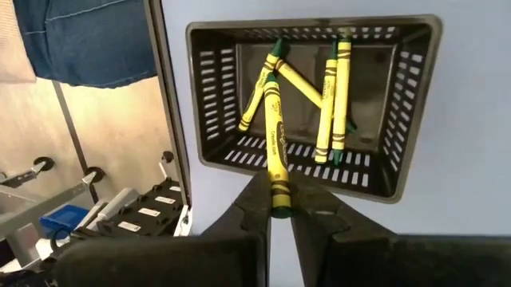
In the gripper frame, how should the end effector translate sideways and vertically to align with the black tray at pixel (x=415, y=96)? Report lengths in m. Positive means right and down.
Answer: (0.079, -0.029)
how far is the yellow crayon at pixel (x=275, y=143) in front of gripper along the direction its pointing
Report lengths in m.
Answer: 0.011
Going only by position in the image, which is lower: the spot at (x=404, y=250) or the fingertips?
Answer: the spot at (x=404, y=250)
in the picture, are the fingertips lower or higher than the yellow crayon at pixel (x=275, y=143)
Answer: lower
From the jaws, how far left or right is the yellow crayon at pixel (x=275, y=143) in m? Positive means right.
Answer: -0.001
